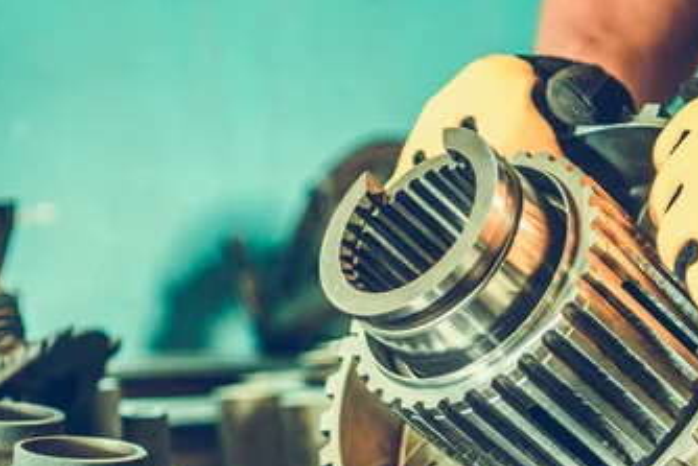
distance from camera to the splined shaft:
109.2 cm
the machine spare part at (x=596, y=406) depth value:
109.8 cm
depth at the surface at (x=494, y=337):
109.2 cm
